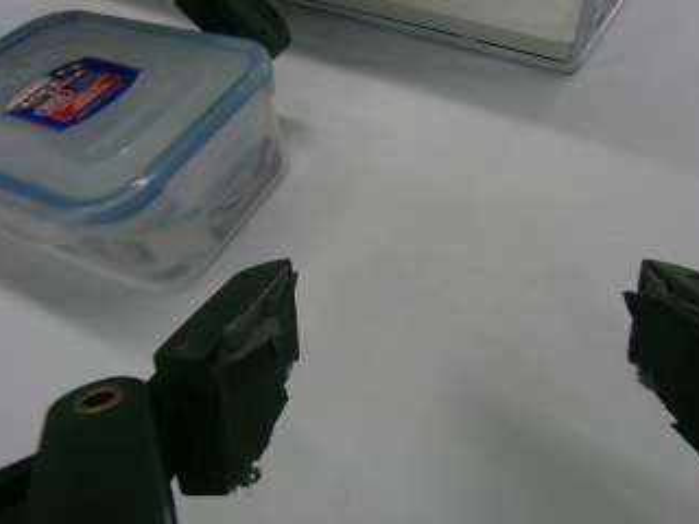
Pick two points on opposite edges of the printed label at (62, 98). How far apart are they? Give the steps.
True size ≈ 3.6 cm
Edges: (27, 119), (122, 65)
Size in the image = √((122 − 27)² + (119 − 65)²) = 109 px
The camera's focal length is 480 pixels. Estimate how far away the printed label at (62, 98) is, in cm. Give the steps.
Distance = focal length × true size / size in the image = 480 × 3.6 / 109 = 15.9 cm
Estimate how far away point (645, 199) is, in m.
0.185
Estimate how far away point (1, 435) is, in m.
0.150
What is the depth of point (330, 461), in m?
0.138
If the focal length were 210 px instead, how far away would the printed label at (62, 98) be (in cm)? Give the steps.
Distance = focal length × true size / size in the image = 210 × 3.6 / 109 = 6.9 cm
